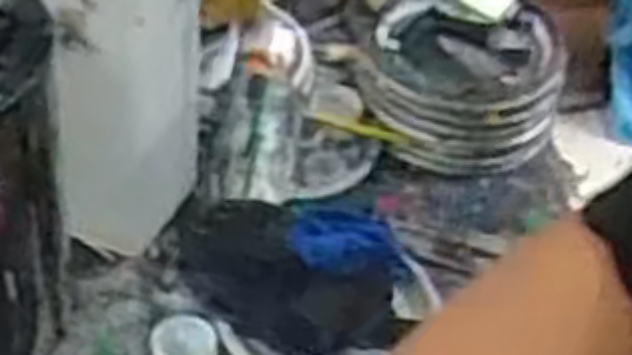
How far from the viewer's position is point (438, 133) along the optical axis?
28.02 inches

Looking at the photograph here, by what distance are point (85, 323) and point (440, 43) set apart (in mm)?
245

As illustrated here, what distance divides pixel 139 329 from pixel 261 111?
121 millimetres

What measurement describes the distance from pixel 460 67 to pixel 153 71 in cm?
19.3

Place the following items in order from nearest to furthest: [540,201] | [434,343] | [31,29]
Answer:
[434,343] < [31,29] < [540,201]

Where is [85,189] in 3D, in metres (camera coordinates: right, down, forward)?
(-0.104, 0.006, 0.642)

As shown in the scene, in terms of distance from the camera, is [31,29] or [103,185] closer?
[31,29]

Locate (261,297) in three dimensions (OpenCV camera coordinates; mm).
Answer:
(-23, 51, 602)

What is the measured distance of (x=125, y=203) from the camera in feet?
2.152

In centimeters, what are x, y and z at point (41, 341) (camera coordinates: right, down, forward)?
(-11.3, 6.7, 58.0)

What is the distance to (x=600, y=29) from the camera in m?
2.068

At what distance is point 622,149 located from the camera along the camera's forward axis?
2.075 metres

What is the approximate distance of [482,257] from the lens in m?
0.679

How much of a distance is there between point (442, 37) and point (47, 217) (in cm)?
26.5

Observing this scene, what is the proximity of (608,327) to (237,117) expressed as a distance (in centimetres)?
29.6

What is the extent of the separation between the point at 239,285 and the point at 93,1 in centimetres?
13.8

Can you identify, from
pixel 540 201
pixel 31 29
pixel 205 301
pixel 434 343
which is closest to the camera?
pixel 434 343

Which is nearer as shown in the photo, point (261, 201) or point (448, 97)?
point (261, 201)

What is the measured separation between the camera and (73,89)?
0.588 meters

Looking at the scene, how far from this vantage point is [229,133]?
64.9 centimetres

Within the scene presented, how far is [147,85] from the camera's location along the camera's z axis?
1.960ft

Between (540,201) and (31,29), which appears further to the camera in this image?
(540,201)

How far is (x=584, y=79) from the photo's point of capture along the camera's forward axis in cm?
208.6
